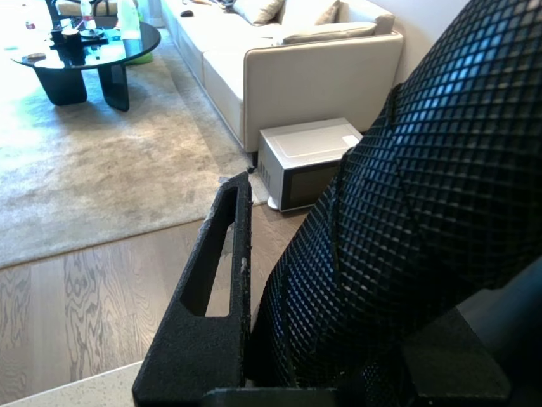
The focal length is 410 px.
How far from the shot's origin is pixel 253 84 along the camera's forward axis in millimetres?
1864

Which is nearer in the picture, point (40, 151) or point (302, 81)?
point (302, 81)

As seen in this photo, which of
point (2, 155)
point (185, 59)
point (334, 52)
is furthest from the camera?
point (185, 59)

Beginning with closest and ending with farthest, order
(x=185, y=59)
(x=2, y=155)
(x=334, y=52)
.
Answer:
(x=334, y=52) → (x=2, y=155) → (x=185, y=59)

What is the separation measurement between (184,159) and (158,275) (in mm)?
823

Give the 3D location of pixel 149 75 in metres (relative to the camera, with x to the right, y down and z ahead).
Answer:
(-0.943, -0.990, 3.128)

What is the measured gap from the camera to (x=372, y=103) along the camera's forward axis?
2.172 metres

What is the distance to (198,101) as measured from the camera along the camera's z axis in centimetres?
284.8

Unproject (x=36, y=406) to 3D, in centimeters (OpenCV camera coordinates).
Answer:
(-28.6, 24.7, 48.0)

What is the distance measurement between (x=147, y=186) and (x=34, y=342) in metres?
0.938

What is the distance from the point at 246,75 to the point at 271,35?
0.909m

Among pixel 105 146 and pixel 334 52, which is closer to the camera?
pixel 334 52

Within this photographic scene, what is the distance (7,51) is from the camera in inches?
92.76

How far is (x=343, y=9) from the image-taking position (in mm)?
2202

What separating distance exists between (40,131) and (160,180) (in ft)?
3.230

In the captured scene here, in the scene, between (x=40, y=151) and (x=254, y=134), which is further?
(x=40, y=151)

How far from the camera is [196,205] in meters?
2.055

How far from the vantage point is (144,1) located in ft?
11.791

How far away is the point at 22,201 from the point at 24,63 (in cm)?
86.9

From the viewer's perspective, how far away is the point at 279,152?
1882 millimetres

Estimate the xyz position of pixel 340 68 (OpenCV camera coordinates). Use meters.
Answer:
(0.332, -0.648, 1.973)

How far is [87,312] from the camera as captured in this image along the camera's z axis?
1.597 meters

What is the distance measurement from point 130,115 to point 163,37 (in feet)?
4.230
